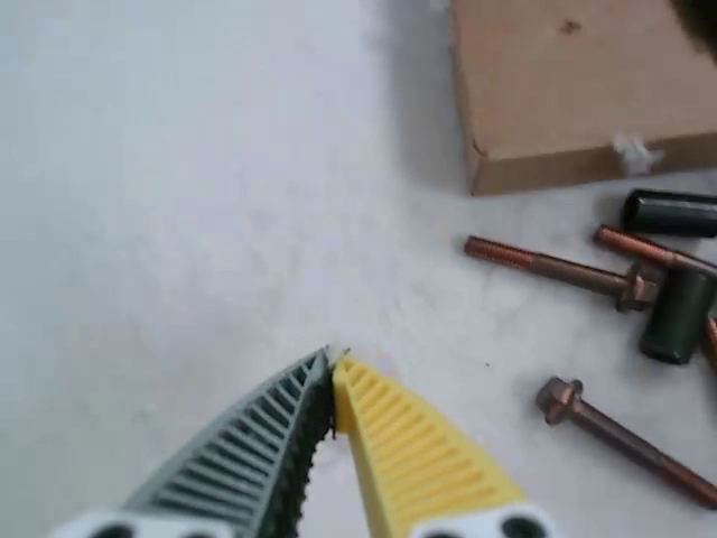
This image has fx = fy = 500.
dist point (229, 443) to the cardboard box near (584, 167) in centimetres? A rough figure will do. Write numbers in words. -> sixteen centimetres
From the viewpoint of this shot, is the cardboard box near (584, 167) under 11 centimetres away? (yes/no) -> no
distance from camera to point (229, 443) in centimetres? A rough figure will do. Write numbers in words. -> nine centimetres
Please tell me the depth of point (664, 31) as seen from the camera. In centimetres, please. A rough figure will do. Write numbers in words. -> twenty-three centimetres
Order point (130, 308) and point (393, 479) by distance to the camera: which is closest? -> point (393, 479)
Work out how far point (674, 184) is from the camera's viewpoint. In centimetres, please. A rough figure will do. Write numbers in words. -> twenty-one centimetres
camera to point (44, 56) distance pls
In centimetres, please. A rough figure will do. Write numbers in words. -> twenty-seven centimetres
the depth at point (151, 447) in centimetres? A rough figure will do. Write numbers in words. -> twenty centimetres
